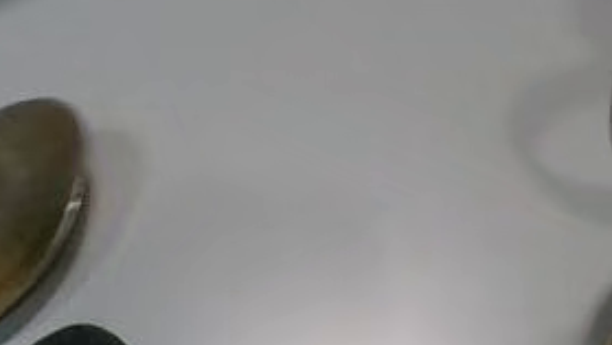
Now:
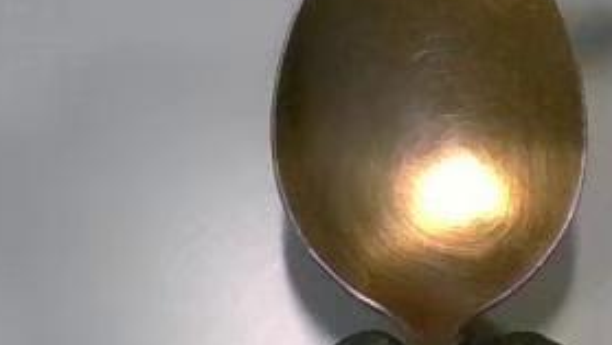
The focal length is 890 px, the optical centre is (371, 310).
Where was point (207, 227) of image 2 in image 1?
out of view
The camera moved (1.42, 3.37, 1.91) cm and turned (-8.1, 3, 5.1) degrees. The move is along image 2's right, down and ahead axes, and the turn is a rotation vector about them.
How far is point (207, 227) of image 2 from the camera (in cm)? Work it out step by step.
In image 1: out of view, so can't triangulate
Estimated depth ≈ 12.9 cm
